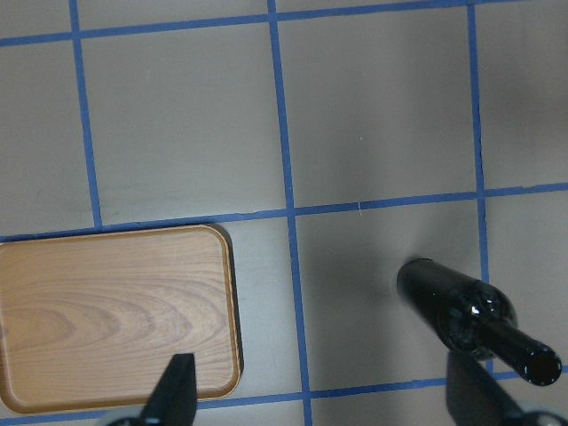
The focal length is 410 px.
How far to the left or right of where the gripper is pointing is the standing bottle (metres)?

0.150m right.

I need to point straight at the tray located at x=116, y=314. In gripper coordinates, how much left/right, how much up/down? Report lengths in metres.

0.228m left; 0.108m down.

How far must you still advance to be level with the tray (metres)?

Around 0.352m.

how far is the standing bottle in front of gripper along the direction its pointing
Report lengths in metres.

Around 0.189m.

